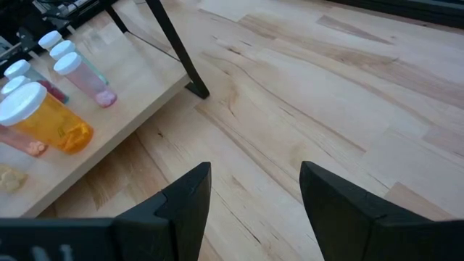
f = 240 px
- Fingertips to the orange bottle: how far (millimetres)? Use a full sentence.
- The gap from the gripper tips to the orange bottle is around 216 millimeters.
